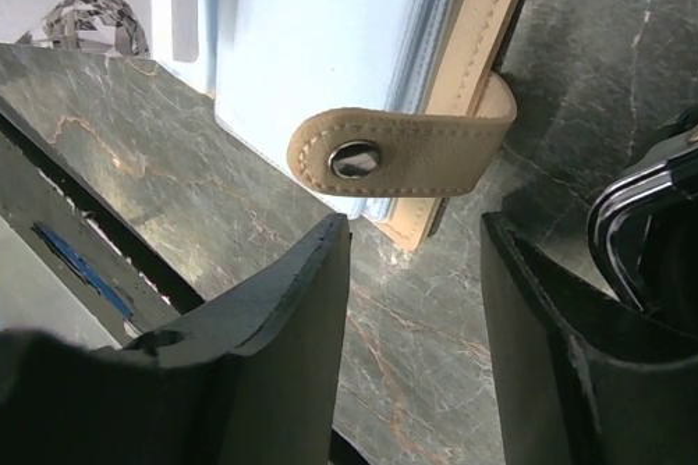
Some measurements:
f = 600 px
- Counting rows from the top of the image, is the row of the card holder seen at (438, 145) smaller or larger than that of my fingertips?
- smaller
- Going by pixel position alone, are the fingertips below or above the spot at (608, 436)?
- above
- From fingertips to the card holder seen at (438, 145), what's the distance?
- about 4.2 centimetres
